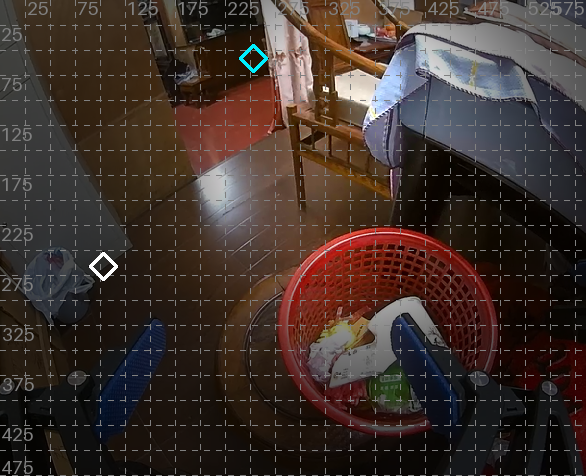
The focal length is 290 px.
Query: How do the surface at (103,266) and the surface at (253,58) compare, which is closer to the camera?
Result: surface at (103,266)
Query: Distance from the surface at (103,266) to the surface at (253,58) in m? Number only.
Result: 2.960
